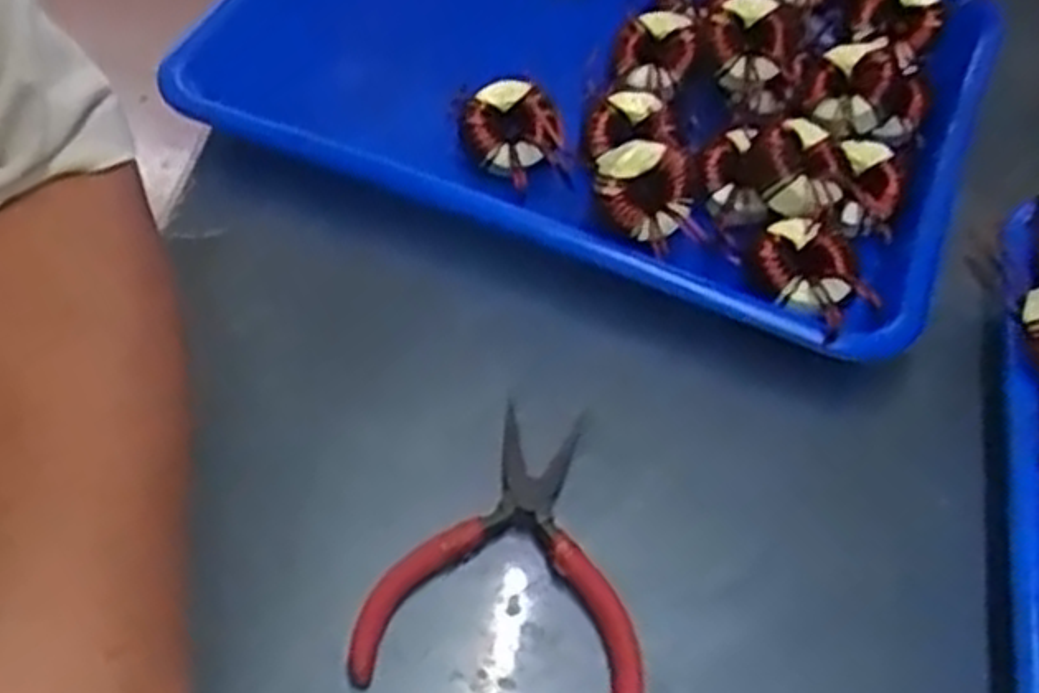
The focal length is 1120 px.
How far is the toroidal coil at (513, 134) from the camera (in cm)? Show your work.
Endpoints: (518, 77), (518, 192)
Actual span ≈ 4.8 cm
Span in pixels = 192 - 77 = 115 px
Distance = focal length × actual span / span in pixels = 1120 × 4.8 / 115 = 46.7 cm
